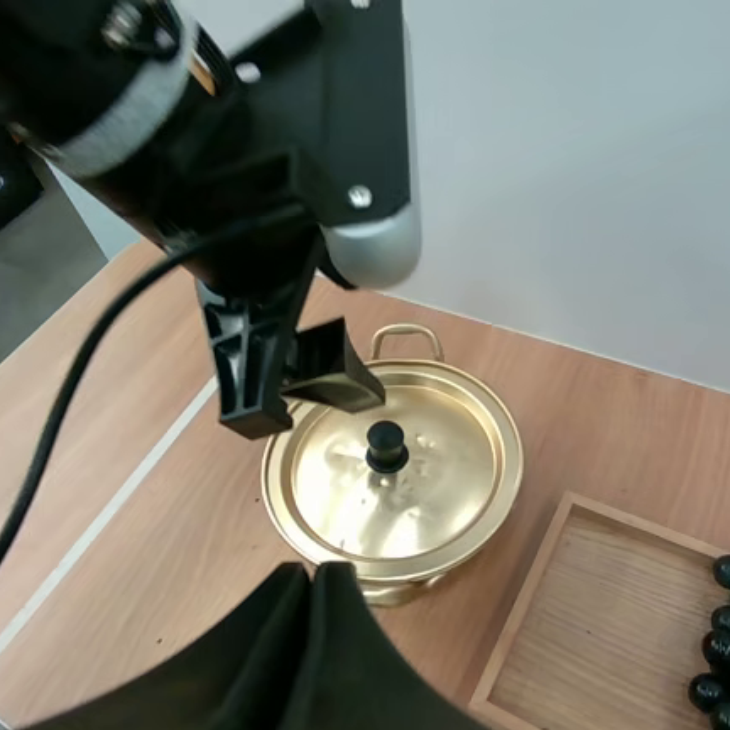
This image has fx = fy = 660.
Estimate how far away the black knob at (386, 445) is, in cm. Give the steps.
Actual span ≈ 3.3 cm
Edge pixels: (386, 421), (386, 472)
Span in pixels = 472 - 421 = 51 px
Depth = focal length * actual span / span in pixels = 660 * 3.3 / 51 = 42.7 cm
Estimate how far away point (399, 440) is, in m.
0.40
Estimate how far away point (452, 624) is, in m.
0.43
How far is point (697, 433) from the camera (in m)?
0.49
